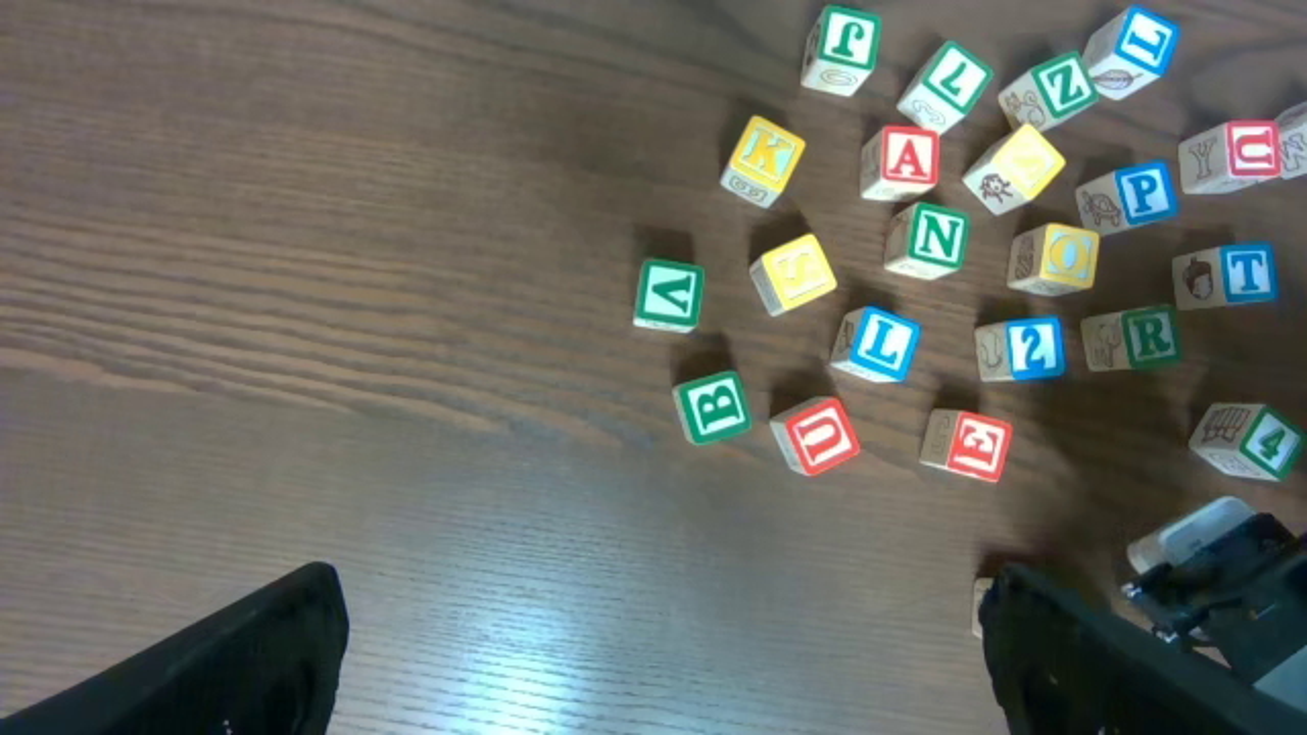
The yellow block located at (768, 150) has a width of 29 millimetres.
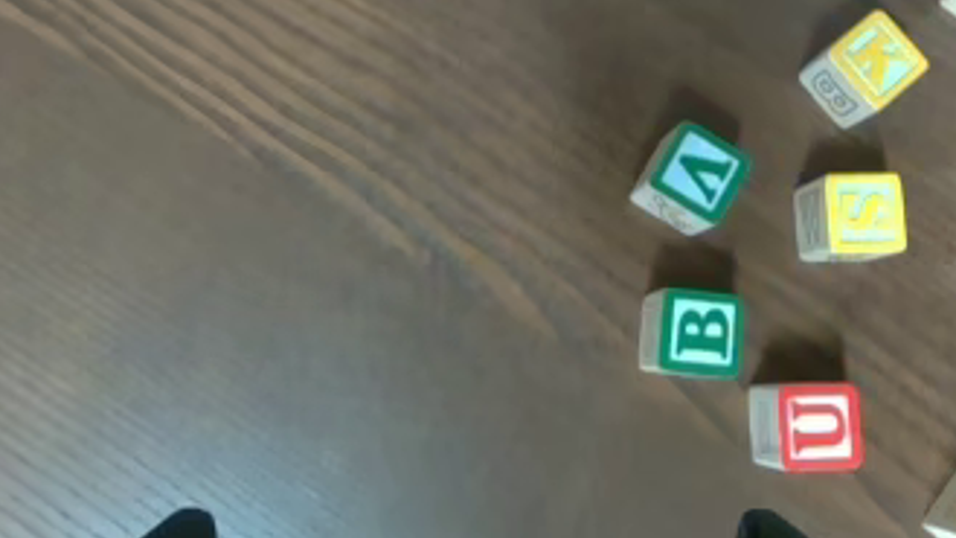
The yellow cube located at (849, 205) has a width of 39 millimetres.
